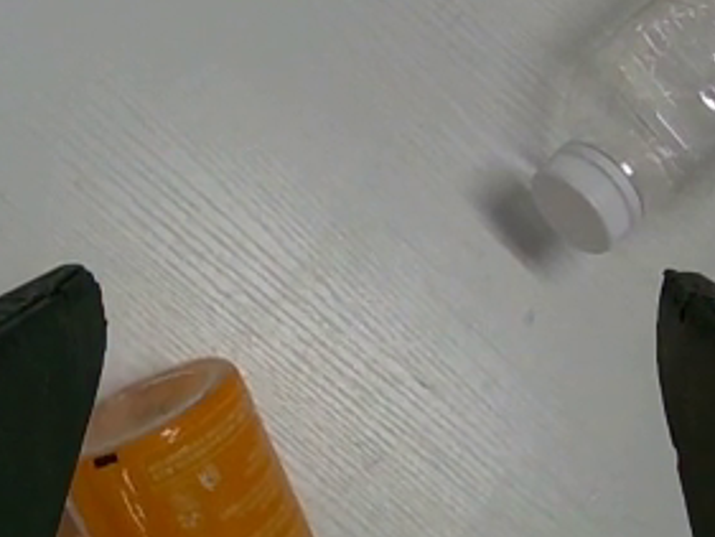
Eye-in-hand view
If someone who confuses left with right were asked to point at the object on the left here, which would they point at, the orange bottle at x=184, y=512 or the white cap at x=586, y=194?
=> the white cap
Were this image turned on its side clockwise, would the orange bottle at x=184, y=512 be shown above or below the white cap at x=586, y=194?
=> above
